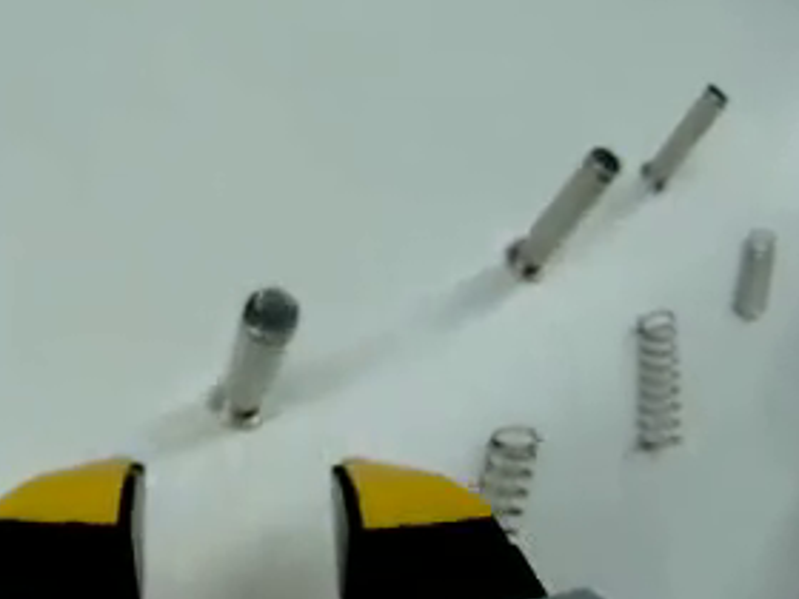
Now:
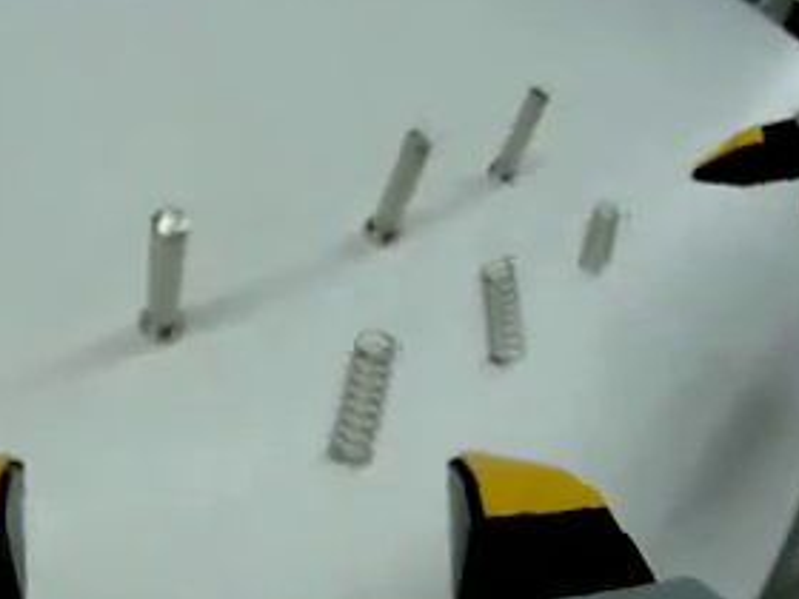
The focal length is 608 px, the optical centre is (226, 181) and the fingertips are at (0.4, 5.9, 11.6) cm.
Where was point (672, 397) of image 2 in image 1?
out of view
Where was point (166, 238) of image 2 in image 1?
[263, 338]
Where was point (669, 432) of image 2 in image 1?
out of view
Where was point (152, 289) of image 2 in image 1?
[233, 374]
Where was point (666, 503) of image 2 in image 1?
out of view
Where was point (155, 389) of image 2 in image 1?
[229, 494]
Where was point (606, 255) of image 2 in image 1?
[761, 300]
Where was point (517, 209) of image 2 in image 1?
[670, 230]
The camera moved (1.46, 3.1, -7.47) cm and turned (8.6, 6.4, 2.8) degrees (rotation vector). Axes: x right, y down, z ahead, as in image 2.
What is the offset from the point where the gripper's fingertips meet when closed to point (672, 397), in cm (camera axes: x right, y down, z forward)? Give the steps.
In image 1: out of view, so can't triangulate
Depth by eye: about 22.1 cm
Right of the camera: about 21.5 cm
Down from the camera: about 10.4 cm
From the fingertips = (right, down, depth) - fingertips = (21.5, 10.4, 22.1) - (0.4, 5.9, 11.6) = (21.1, 4.5, 10.5) cm
Would closing now pinch that exact spot? no
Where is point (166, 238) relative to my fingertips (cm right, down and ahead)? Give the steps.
In image 1: (263, 338)
Lens distortion: small
Corrected for the turn = (263, 338) rotated by (-8.6, -6.4, -2.8) degrees = (205, 439)
Parallax in y = 439 - 238 = 201 px
Pixels from centre = 439 - 181 = 258 px
Depth = (focal length * move down - pixels from centre * move ahead) / parallax = (608 * 3.1 - 258 * (-7.47)) / 201 = (1884.8 - (-1927.26)) / 201 = 3812.06 / 201 = 19.0 cm
Right of the camera = (x - centre x) * depth / focal length = (166 - 226) * 19.0 / 608 = -1.9 cm
Down from the camera = (y - centre y) * depth / focal length = (238 - 181) * 19.0 / 608 = 1.8 cm
From the fingertips = (right, down, depth) - fingertips = (-1.9, 1.8, 19.0) - (0.4, 5.9, 11.6) = (-2.3, -4.1, 7.4) cm
Would closing now pinch that exact spot? no
